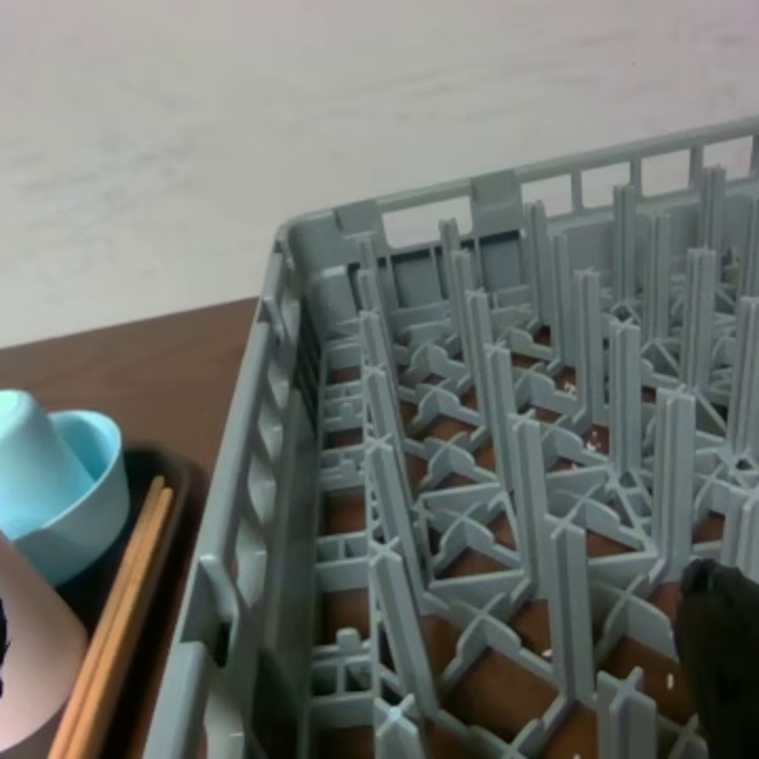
Robot, how far are your fingertips from the large grey plastic dishwasher rack at <580, 393>?
A: 216 millimeters B: 317 millimeters C: 147 millimeters D: 100 millimeters
B: 317 millimeters
